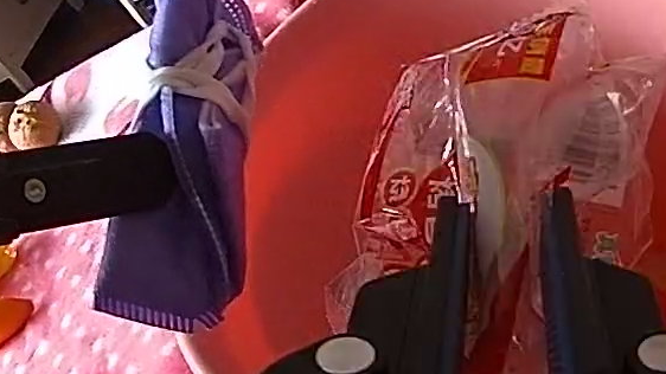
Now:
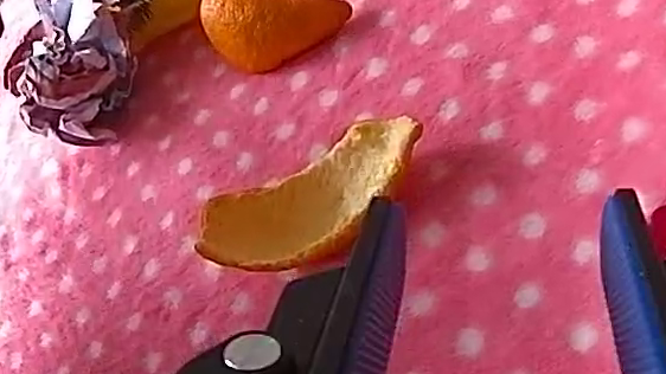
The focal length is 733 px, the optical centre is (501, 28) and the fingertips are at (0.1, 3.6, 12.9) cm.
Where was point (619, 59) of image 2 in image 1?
[146, 334]
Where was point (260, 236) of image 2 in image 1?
out of view
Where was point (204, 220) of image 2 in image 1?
out of view
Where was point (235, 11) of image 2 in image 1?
out of view
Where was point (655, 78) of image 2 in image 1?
[158, 348]
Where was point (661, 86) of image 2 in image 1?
[158, 354]
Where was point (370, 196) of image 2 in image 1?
out of view
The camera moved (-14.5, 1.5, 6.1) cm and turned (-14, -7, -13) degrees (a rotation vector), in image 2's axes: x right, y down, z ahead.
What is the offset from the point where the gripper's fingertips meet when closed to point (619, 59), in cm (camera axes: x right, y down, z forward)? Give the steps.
In image 1: (146, 334)
Lens distortion: too large to triangulate
Depth ≈ 19.5 cm
Right of the camera = (x − centre x) × depth ÷ focal length = (619 − 501) × 19.5 ÷ 733 = 3.1 cm
Down from the camera = (y − centre y) × depth ÷ focal length = (59 − 28) × 19.5 ÷ 733 = 0.8 cm
From the fingertips = (right, down, depth) − fingertips = (3.1, 0.8, 19.5) − (0.1, 3.6, 12.9) = (3.0, -2.8, 6.6) cm
Would the fingertips close on that exact spot? no
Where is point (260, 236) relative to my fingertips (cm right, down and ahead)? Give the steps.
In image 1: out of view, so can't triangulate
Depth ≈ 18.6 cm
Right of the camera ≈ -6.6 cm
Down from the camera ≈ 5.7 cm
From the fingertips = (right, down, depth) − fingertips = (-6.6, 5.7, 18.6) − (0.1, 3.6, 12.9) = (-6.7, 2.1, 5.7) cm
Would the fingertips close on that exact spot? no
